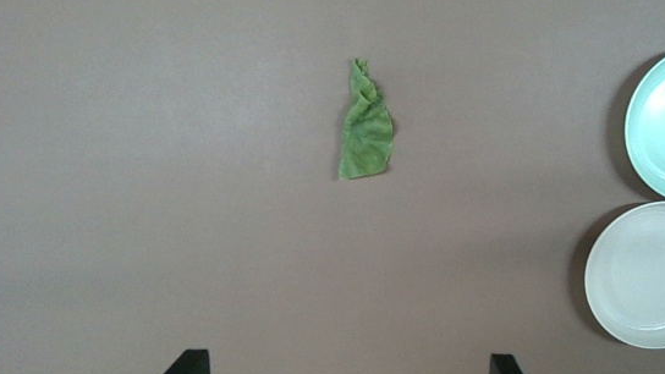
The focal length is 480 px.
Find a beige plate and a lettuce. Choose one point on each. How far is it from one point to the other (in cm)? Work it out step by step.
Beige plate: pixel (660, 274), depth ≈ 62.5 cm
Lettuce: pixel (367, 136), depth ≈ 60.3 cm
Gap across the image ≈ 42.9 cm
Depth gap = 62.5 - 60.3 = 2.2 cm
Straight-line distance = √(gap across the image² + depth gap²) = √(42.9² + 2.2²) = 43.0 cm
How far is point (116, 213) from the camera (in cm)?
63.1
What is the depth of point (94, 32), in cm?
59.8
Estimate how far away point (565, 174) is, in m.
0.616
